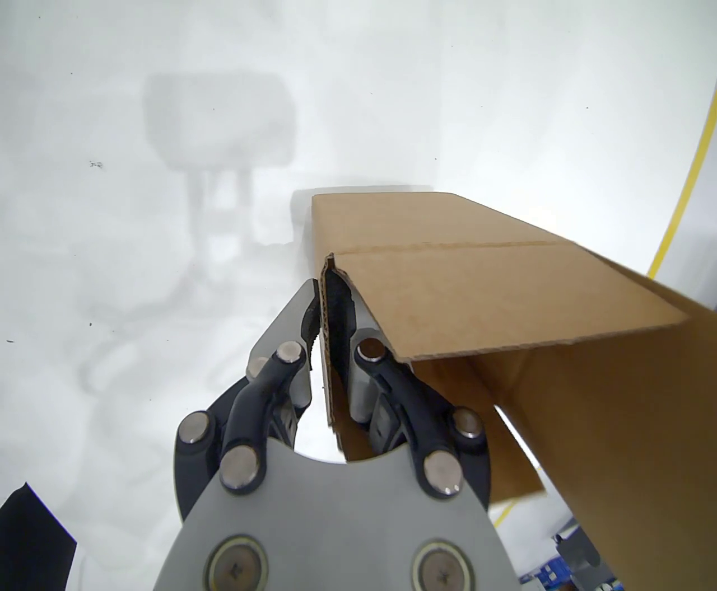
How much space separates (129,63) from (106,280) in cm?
11.6

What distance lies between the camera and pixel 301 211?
166mm

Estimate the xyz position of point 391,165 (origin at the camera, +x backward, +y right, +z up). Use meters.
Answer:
(-0.167, 0.026, 0.076)

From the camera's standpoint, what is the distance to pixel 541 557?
2949 mm

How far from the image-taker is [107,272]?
0.153 metres

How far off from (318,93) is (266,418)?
157 mm

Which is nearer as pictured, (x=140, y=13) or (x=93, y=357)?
(x=140, y=13)

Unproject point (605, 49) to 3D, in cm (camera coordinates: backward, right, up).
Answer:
(-16.6, 18.6, 17.1)

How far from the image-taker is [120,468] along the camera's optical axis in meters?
0.215

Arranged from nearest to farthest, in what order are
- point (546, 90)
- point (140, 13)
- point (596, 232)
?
point (140, 13)
point (546, 90)
point (596, 232)

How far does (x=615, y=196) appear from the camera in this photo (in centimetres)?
22.1

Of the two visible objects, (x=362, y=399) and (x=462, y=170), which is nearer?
(x=362, y=399)

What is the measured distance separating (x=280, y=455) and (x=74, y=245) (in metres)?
0.171

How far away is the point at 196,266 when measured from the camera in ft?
0.539

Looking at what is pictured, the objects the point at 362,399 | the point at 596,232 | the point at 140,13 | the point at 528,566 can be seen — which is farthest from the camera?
the point at 528,566

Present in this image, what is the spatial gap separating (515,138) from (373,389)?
19.8 centimetres

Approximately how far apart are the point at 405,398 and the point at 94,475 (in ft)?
0.990

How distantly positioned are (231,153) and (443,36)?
0.453 feet

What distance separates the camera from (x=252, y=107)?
13.8 cm

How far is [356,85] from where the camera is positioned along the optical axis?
144 millimetres

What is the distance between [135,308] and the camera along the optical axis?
16.6 centimetres

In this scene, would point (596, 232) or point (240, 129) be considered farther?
point (596, 232)

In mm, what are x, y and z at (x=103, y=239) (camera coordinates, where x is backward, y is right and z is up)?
(-146, -138, 27)
